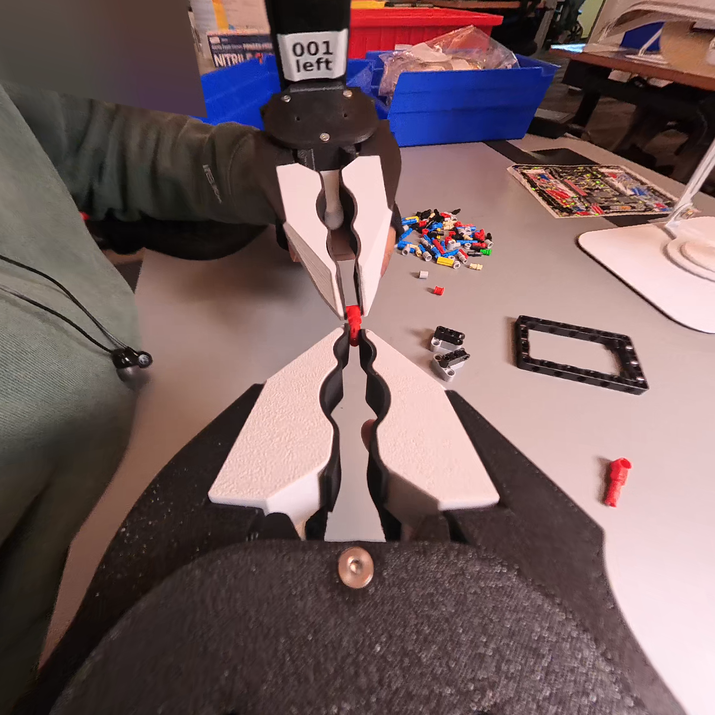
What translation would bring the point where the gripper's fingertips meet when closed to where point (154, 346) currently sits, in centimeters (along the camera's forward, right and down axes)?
(9.6, -16.8, 0.6)

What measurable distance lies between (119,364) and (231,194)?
0.640ft

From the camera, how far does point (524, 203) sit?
414 mm

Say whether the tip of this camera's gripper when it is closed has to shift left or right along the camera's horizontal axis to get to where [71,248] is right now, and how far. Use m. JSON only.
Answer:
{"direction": "left", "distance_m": 0.205}

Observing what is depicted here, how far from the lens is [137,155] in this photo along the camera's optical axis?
28.3 cm

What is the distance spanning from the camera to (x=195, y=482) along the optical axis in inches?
2.63

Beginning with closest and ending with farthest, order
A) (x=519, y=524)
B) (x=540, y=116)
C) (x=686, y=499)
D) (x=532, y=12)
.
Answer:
1. (x=519, y=524)
2. (x=686, y=499)
3. (x=540, y=116)
4. (x=532, y=12)

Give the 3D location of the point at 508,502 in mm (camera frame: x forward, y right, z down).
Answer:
(64, 32, 31)

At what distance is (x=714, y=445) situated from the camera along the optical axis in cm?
19.7

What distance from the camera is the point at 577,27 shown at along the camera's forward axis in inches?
156.99

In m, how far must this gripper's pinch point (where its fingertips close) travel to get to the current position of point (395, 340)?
0.106

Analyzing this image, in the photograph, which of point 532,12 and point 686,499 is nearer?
point 686,499

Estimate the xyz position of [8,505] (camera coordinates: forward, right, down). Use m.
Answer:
(0.140, -0.163, 0.069)

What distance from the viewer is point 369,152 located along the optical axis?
7.40 inches

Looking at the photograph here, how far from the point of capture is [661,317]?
10.79 inches

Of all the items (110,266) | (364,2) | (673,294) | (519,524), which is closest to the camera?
(519,524)

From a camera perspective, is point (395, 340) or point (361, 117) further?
point (395, 340)

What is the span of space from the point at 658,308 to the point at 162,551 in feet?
1.308

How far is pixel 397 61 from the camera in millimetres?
536

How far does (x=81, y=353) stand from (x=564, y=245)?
0.457 meters

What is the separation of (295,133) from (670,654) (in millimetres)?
330

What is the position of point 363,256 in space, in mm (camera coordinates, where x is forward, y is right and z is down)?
(165, 3, -55)

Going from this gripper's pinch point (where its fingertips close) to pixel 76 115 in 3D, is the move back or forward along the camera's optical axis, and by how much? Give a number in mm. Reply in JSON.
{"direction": "forward", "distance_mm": 111}

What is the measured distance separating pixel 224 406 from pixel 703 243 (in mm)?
516

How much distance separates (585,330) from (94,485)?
36.8 centimetres

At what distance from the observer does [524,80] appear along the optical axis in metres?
0.498

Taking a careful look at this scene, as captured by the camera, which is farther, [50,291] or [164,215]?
[164,215]
